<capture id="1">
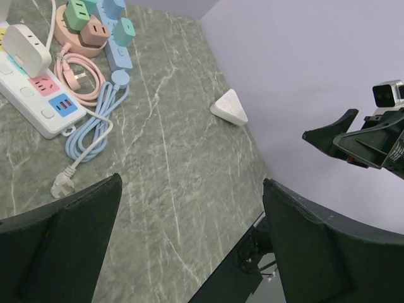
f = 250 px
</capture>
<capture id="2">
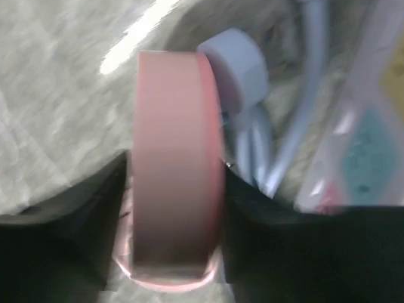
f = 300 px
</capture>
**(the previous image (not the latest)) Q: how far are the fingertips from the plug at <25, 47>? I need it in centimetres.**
Something like 36.3 centimeters.

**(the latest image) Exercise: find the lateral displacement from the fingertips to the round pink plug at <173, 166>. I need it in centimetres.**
Roughly 0.4 centimeters right for the round pink plug at <173, 166>.

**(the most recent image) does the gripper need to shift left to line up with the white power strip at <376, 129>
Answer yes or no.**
No.

